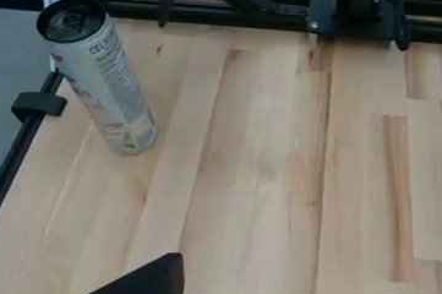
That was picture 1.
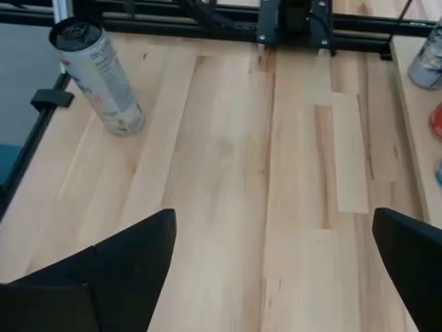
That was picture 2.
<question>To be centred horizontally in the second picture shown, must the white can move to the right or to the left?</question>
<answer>Right</answer>
